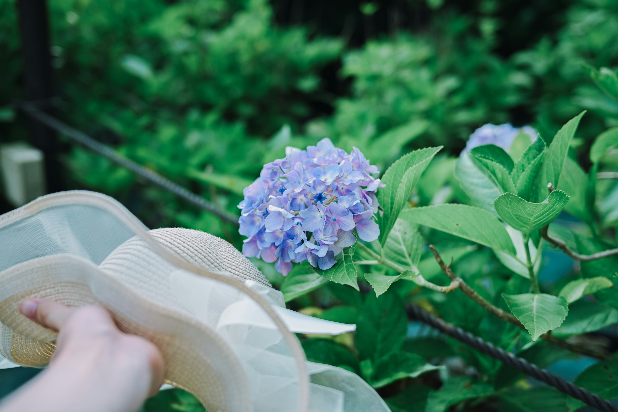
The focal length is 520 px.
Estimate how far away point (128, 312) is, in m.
0.372
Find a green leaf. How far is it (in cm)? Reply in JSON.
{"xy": [463, 223], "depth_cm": 51.2}
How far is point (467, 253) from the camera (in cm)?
69.6
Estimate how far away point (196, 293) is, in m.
0.382
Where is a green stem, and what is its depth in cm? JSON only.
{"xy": [401, 270], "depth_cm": 51.8}
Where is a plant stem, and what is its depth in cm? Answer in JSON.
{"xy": [475, 297], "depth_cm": 52.3}
